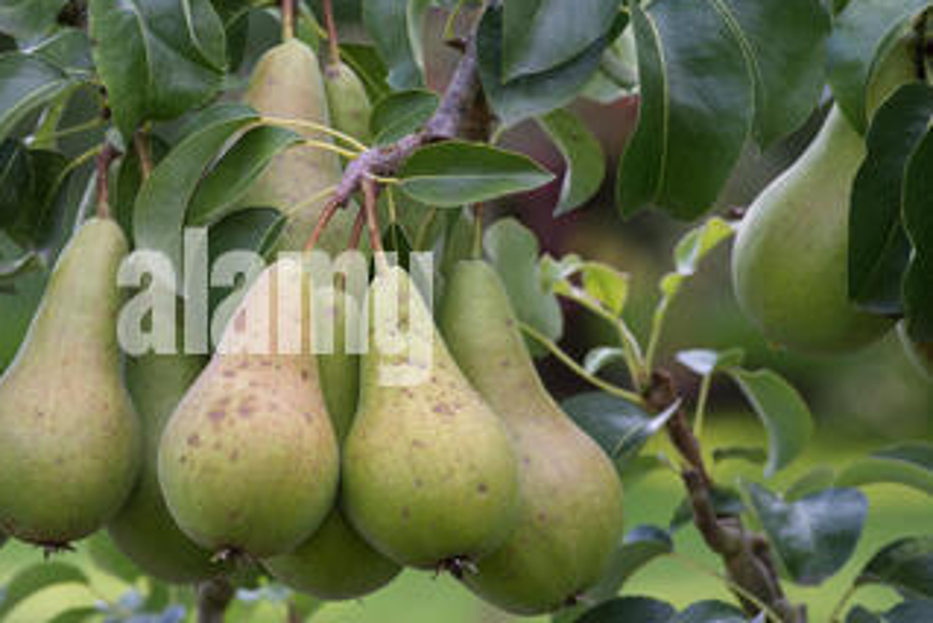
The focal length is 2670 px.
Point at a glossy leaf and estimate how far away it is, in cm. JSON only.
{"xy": [685, 109], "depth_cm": 84.3}
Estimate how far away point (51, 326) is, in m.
0.85
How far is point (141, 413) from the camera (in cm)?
84.4
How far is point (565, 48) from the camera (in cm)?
82.4
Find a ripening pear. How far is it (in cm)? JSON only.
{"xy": [542, 451], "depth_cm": 83.3}
